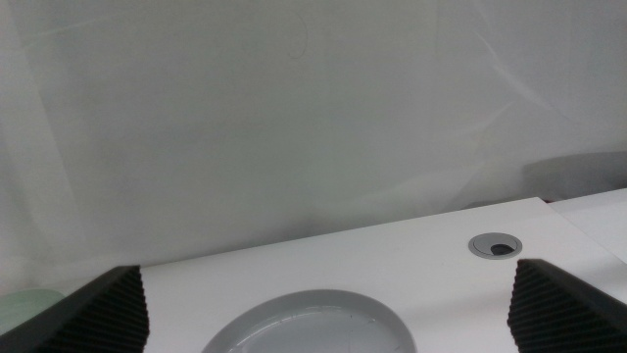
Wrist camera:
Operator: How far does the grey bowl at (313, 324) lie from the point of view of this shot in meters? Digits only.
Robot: 0.425
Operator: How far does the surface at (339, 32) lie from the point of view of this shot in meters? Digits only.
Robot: 0.554
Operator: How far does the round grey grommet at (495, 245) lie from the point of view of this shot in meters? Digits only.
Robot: 0.518
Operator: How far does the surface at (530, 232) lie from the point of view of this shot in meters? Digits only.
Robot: 0.534
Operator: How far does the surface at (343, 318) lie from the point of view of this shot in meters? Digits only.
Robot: 0.425
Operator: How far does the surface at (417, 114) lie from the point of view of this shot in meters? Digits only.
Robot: 0.609
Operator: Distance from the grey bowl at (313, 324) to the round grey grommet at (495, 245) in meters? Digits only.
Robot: 0.238
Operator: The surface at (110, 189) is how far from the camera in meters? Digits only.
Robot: 0.573
